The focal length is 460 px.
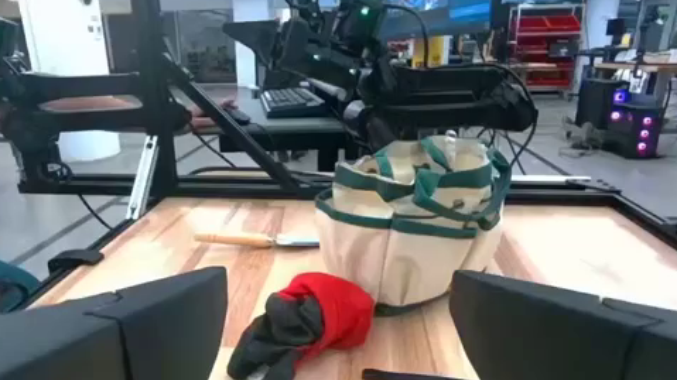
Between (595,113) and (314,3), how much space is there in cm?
522.3

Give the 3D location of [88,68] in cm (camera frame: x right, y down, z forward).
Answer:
(-213.7, -104.1, 375.7)

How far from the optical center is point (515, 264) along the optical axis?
544 millimetres

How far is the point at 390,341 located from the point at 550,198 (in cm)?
47.6

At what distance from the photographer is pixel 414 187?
38.5 cm

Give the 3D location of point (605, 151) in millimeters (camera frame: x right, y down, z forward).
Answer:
(2715, -384, 4931)

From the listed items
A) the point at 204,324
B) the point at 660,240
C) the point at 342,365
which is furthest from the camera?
the point at 660,240

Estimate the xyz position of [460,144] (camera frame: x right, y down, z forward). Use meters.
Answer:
(0.114, -0.042, 0.447)

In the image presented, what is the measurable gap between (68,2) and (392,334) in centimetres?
418.7

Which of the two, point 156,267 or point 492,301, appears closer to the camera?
point 492,301

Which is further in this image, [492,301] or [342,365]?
[342,365]

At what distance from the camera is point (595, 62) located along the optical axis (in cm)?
512.6

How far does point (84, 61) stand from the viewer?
3.709 m

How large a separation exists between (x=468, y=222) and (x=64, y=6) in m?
4.180

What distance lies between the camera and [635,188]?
3775 millimetres

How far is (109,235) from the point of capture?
0.602 metres

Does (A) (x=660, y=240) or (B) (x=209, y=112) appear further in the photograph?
(B) (x=209, y=112)

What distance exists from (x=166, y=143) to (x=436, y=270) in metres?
0.524

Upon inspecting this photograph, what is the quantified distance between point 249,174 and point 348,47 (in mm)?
309

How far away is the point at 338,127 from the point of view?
109.7 centimetres

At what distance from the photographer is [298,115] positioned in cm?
116.4

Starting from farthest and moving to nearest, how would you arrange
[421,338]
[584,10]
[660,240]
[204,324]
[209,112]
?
1. [584,10]
2. [209,112]
3. [660,240]
4. [421,338]
5. [204,324]

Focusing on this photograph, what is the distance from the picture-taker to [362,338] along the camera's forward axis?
384mm
